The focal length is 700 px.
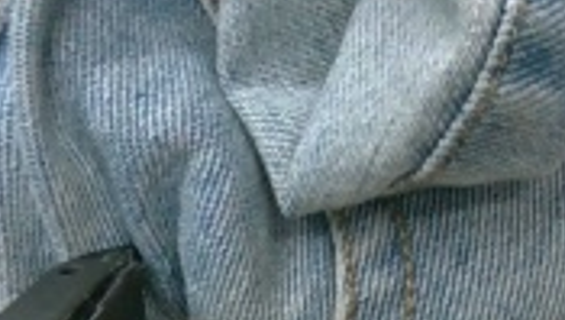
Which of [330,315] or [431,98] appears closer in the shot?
[431,98]

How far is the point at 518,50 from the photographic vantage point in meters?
0.071

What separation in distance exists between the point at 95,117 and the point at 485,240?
1.94 inches

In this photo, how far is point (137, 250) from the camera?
0.084 metres

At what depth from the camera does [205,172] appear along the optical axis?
0.087 meters

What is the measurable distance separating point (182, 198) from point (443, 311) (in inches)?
1.51

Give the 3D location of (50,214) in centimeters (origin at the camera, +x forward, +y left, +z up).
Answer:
(8.0, 2.5, -0.6)

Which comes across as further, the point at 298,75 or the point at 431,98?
the point at 298,75

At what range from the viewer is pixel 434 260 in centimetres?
8.8

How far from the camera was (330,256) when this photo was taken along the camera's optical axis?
0.089m

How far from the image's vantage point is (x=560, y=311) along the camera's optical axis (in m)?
0.095

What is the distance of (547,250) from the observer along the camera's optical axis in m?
0.089

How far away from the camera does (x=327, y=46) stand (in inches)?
3.55

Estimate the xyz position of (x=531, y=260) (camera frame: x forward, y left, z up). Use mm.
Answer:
(90, -33, -13)

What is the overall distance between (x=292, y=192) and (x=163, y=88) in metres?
0.019
